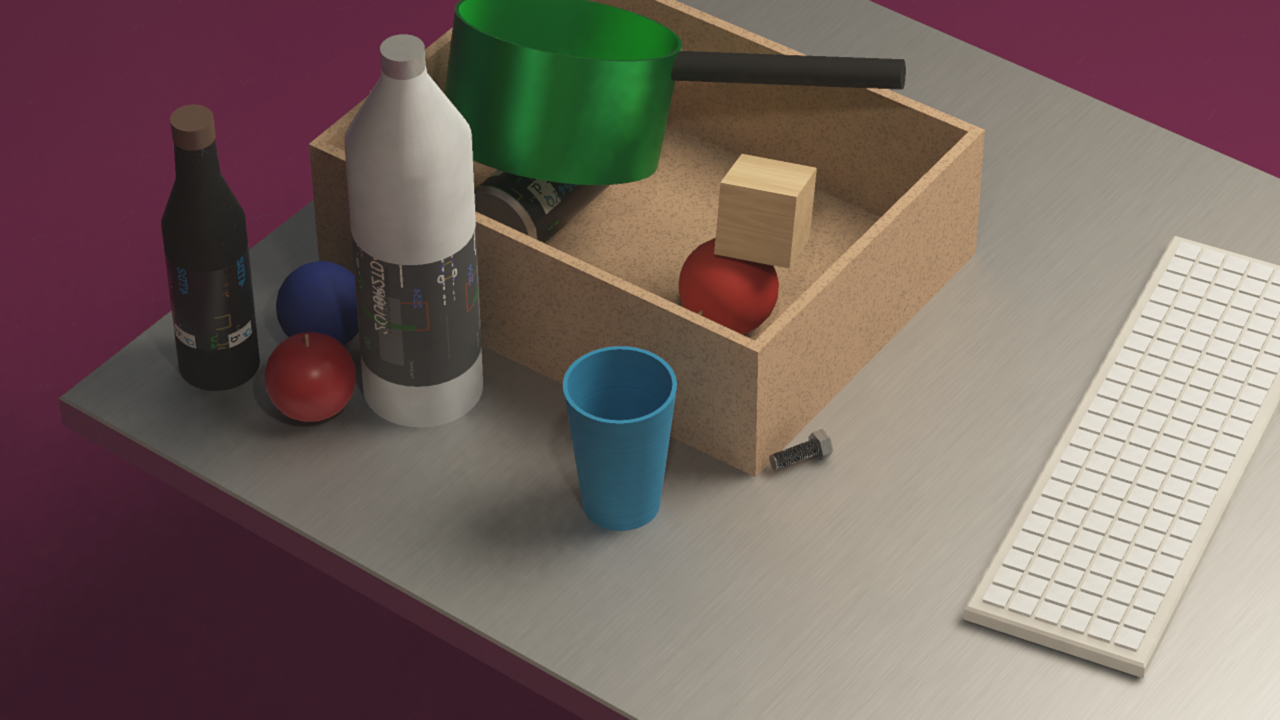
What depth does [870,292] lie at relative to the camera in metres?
2.653

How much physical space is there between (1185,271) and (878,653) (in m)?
0.450

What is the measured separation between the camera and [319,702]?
3281mm

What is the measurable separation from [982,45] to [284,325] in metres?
1.487

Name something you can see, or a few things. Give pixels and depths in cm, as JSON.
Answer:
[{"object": "bolt", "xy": [804, 450], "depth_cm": 261.3}, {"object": "keyboard", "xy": [1144, 465], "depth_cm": 259.8}]

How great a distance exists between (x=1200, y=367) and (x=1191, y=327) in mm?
44

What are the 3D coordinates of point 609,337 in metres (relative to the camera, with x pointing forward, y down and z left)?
(2.621, -0.016, 0.022)

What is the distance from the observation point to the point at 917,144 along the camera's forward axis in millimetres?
2750

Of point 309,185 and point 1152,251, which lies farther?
point 309,185

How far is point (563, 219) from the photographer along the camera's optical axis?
277.4 cm

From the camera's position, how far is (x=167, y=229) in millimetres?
2597

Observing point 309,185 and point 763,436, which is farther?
point 309,185

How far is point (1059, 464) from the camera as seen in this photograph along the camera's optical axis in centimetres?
259.5

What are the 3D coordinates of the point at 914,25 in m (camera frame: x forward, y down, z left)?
(3.005, -0.275, -0.225)

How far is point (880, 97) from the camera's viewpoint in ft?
9.006

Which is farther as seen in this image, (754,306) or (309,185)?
(309,185)

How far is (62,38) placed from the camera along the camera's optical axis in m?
4.010

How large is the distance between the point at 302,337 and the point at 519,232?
0.571ft
